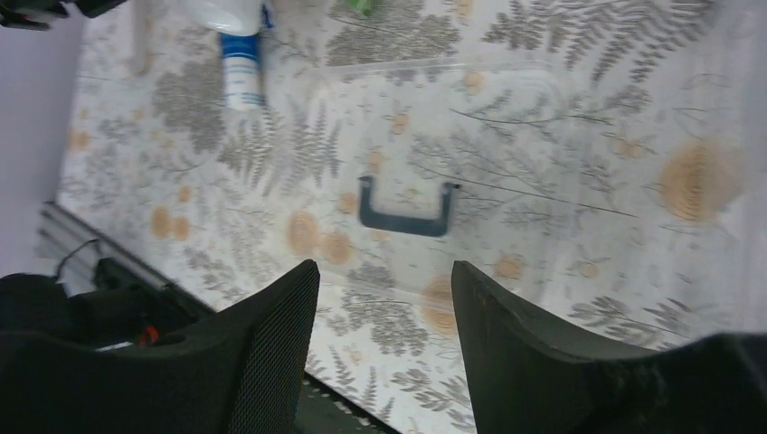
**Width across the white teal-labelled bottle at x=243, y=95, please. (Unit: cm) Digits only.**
3.2

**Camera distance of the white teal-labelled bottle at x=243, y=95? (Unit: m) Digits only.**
0.354

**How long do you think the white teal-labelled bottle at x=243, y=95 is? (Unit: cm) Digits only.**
6.6

